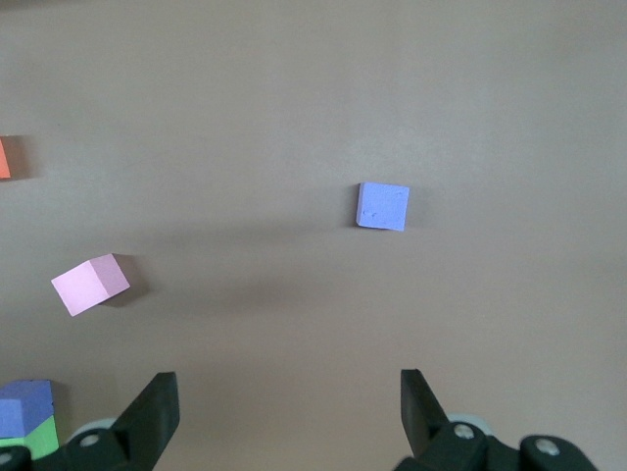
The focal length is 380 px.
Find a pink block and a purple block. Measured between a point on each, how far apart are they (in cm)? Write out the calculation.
Pink block: at (96, 280), depth: about 52.1 cm
Purple block: at (382, 208), depth: about 50.3 cm
Gap in the image plane: about 40.4 cm
Depth gap = 52.1 - 50.3 = 1.8 cm
Straight-line distance = sqrt(gap in the image plane^2 + depth gap^2) = sqrt(40.4^2 + 1.8^2) = 40.4 cm
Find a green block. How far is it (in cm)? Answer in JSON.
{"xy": [42, 442], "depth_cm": 58.4}
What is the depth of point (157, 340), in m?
0.59
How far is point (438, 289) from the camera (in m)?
0.58
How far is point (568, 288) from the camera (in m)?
0.57
